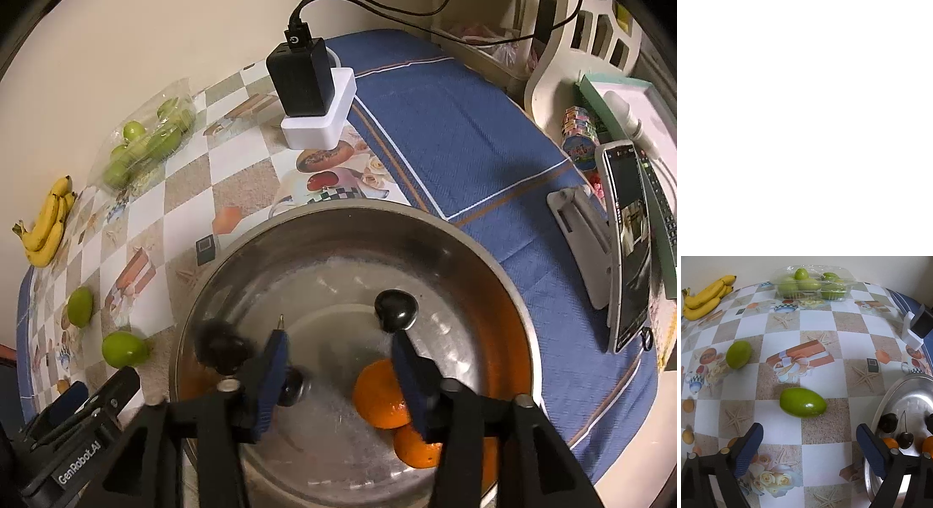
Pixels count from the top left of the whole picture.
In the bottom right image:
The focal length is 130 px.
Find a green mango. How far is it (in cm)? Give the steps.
Pixel: (803, 405)
Edge pixels: (779, 397), (826, 408)
Span in the image = √((826 - 779)² + (408 - 397)²) = 48 px
True span ≈ 5.7 cm
Distance = focal length · true span / span in the image = 130 · 5.7 / 48 = 15.4 cm
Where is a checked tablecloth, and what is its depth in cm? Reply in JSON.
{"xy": [785, 349], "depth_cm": 20.3}
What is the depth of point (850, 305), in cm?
24.5
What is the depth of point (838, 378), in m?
0.186
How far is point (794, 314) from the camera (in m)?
0.231
